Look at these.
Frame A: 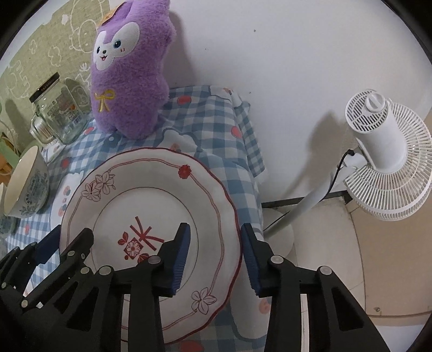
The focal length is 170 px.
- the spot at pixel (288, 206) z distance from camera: 908 mm.
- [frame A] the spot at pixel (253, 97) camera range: 309 mm.
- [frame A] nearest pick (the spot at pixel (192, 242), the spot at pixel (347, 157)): The spot at pixel (192, 242).
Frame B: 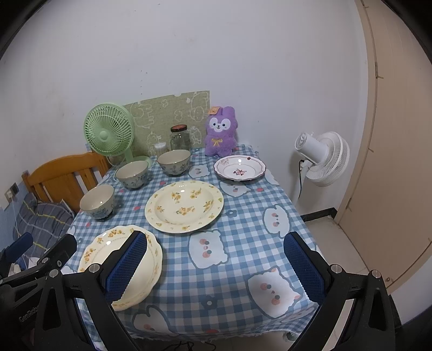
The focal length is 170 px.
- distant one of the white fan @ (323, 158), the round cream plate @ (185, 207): The white fan.
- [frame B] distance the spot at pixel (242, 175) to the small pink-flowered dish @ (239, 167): 55 mm.
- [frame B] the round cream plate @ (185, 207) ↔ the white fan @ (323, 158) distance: 653 mm.
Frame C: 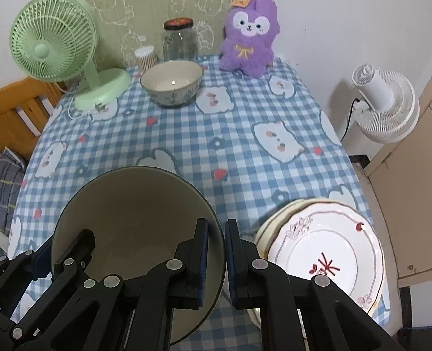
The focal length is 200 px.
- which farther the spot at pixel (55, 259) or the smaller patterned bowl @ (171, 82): The smaller patterned bowl @ (171, 82).
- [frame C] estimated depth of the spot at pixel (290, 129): 377 mm.
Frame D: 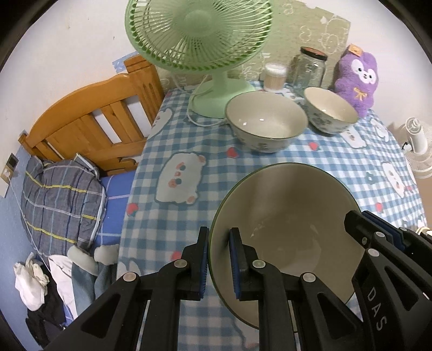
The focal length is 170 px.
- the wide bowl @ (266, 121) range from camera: 269 mm.
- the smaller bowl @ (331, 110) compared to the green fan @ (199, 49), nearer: The green fan.
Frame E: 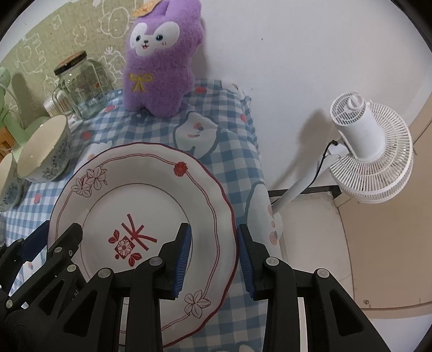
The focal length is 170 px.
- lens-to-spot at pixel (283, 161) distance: 672 mm.
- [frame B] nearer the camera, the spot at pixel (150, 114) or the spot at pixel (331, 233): The spot at pixel (150, 114).
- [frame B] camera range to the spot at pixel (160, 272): 258 mm.
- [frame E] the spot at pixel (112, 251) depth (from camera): 126 mm.
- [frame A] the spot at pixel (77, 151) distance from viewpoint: 212 mm.
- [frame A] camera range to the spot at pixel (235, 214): 121 mm.
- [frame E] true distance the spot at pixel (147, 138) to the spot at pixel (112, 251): 176 mm.
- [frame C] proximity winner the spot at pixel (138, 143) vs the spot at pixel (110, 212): The spot at pixel (110, 212).
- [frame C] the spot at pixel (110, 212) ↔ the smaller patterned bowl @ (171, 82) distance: 344 mm.
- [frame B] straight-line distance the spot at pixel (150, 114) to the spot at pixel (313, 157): 779 mm.
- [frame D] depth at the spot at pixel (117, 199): 590 mm.
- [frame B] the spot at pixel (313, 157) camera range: 675 mm.
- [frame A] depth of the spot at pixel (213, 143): 193 mm.
